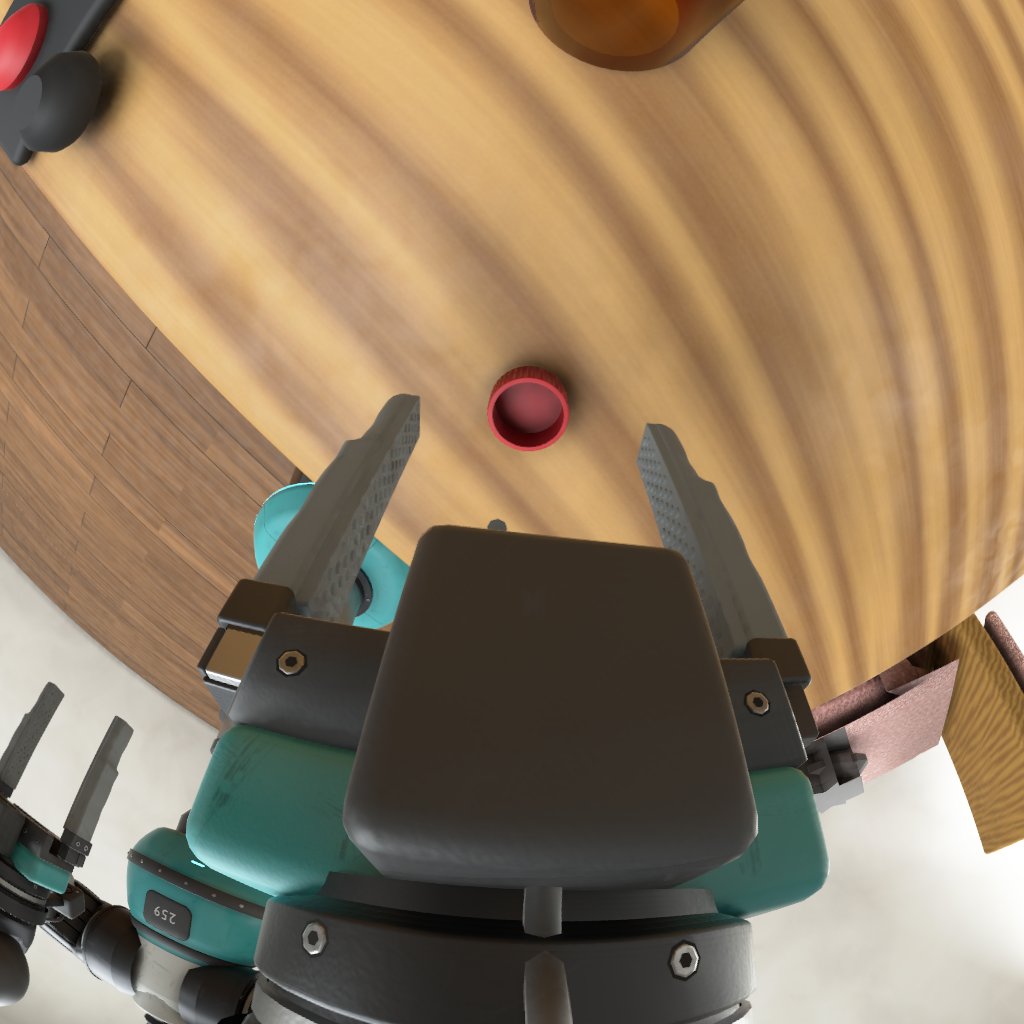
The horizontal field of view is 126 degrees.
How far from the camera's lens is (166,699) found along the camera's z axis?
2140mm

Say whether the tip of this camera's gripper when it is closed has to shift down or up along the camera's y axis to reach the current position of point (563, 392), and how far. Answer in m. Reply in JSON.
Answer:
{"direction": "up", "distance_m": 0.019}

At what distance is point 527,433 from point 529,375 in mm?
34

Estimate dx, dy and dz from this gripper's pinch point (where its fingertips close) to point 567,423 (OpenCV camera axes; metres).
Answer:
(0.016, -0.006, 0.024)

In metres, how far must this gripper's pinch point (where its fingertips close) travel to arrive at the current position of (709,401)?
0.090

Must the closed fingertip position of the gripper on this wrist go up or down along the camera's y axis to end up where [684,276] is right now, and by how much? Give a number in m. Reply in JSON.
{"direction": "up", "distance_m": 0.065}

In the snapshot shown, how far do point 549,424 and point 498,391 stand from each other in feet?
0.108

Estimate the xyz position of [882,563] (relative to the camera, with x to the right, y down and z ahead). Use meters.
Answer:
(0.253, 0.035, 0.248)

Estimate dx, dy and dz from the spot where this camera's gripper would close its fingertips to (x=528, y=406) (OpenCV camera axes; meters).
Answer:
(0.000, -0.016, 0.036)

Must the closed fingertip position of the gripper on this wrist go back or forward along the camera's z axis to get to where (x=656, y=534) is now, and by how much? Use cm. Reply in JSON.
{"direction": "forward", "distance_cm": 7.6}

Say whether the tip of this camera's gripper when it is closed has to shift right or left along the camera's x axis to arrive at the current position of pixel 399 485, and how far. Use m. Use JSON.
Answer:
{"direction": "left", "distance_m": 0.064}

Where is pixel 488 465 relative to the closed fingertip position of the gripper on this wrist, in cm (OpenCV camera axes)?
(-1.8, 0.8, 5.7)

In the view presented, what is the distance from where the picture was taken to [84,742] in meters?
1.557

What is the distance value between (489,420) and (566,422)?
3.2 cm

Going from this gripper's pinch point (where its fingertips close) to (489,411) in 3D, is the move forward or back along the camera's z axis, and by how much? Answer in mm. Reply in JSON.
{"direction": "forward", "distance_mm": 23}

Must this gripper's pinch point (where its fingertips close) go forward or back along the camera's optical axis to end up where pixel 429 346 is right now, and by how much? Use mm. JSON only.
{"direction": "forward", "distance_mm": 23}

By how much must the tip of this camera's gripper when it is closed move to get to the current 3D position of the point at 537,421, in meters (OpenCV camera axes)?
(0.004, -0.010, 0.040)

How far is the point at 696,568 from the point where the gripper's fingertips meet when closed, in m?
0.083

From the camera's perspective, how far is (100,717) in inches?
67.63

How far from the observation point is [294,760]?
1.79 inches
